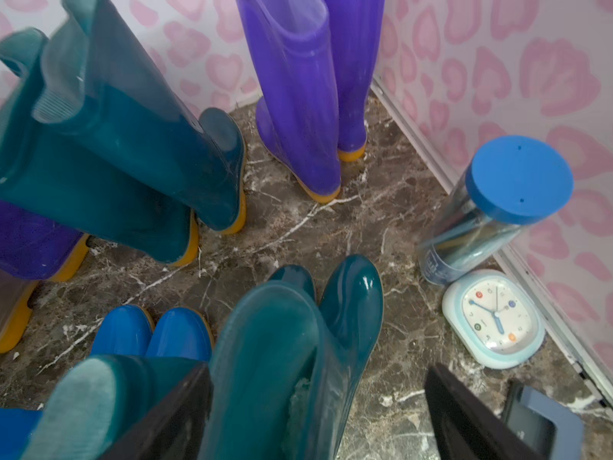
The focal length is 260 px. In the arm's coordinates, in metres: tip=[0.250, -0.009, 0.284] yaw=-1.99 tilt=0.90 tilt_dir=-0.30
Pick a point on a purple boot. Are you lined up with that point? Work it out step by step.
Purple boot: at (286, 26)
Where the gripper would land if lowered straight down: (349, 363)
Offset right in the picture ~ -0.025 m
Offset up in the picture ~ 0.213 m
Picture right, in the arm's axes = (cos(yaw), sin(yaw)) = (cos(-1.99), sin(-1.99)) = (-0.407, -0.913)
Picture up, in the arm's axes = (-sin(yaw), cos(yaw)) = (0.913, -0.407)
Move = offset right * picture right + offset up * picture up = -0.025 * (-0.407, -0.913) + 0.213 * (0.913, -0.407) = (0.205, -0.064) m
Goal = tip + move = (0.250, -0.009) + (0.205, -0.064) = (0.455, -0.073) m
Distance to move = sqrt(0.205**2 + (-0.064)**2) = 0.215 m
Lined up (within 0.02 m)? 0.215 >= 0.02, so no
